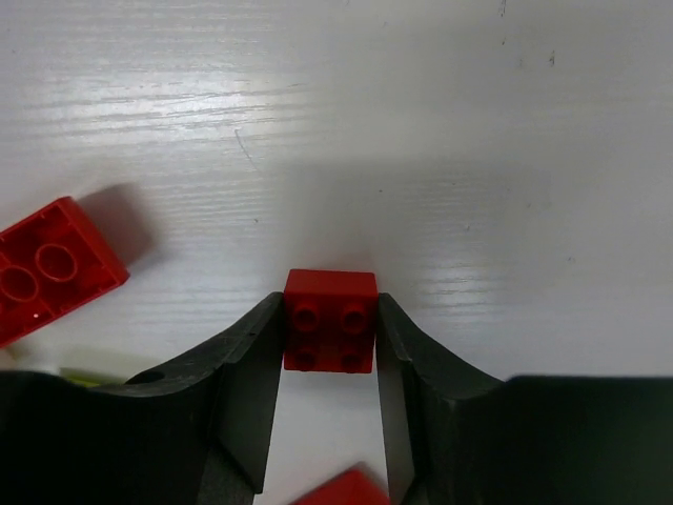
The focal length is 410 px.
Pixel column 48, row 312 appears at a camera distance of 13.6 centimeters.
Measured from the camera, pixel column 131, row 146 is 13.7 centimeters away.
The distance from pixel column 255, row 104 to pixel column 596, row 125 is 11.2 centimeters.
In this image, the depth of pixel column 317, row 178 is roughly 14.0 centimeters.
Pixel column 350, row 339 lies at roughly 13.8 centimeters from the camera.
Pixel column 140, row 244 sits 14.8 centimeters from the camera.
